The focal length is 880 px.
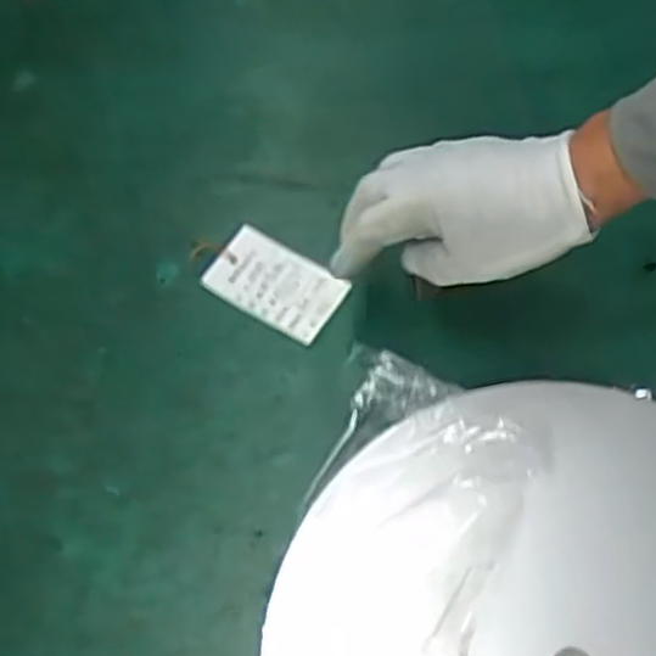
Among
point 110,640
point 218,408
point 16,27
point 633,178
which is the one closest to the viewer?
point 633,178

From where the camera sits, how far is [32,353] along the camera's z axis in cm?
56.3

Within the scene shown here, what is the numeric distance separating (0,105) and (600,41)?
0.455 meters

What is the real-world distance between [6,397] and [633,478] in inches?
15.28

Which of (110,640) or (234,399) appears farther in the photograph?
(234,399)

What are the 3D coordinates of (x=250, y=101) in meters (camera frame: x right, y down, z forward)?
(-0.057, -0.167, 0.653)

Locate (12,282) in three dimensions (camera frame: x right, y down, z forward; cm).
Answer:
(-20.6, -2.9, 58.2)

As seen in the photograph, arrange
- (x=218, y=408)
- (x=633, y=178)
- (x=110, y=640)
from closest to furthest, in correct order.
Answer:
1. (x=633, y=178)
2. (x=110, y=640)
3. (x=218, y=408)

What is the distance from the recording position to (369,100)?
0.658 meters

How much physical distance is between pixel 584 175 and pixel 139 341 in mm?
297

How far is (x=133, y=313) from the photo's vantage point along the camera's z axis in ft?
1.901

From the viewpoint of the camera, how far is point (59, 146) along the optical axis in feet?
2.054

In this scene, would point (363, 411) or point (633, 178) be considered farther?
point (363, 411)

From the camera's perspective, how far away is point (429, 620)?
19.17 inches

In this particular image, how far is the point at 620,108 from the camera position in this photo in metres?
0.444

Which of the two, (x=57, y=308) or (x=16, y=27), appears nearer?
(x=57, y=308)

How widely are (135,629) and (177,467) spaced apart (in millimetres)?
96

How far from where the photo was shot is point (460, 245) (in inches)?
18.70

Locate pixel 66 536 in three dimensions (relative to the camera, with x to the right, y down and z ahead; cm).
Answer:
(-15.2, 12.1, 51.2)

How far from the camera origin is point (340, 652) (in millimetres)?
478

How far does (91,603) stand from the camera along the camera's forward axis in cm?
49.5

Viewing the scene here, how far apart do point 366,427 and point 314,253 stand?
0.138 m

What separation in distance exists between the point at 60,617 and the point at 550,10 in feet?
1.859
